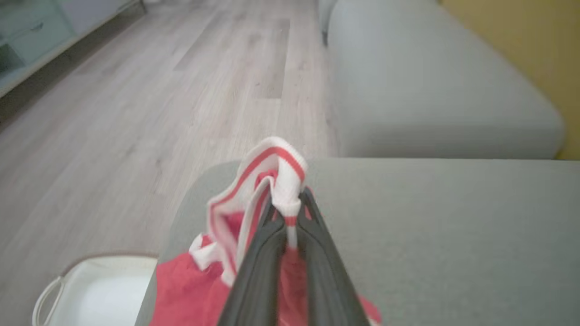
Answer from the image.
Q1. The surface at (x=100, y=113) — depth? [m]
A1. The surface at (x=100, y=113) sits about 1.170 m away.

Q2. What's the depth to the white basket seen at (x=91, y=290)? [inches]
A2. The depth is 21.8 in.

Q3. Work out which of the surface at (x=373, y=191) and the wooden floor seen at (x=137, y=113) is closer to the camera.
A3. Pretty sure it's the surface at (x=373, y=191).

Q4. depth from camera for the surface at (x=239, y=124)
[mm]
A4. 1074 mm.

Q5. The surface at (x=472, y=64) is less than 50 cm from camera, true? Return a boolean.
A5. False

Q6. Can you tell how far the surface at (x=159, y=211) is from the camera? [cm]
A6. Its depth is about 79.7 cm.

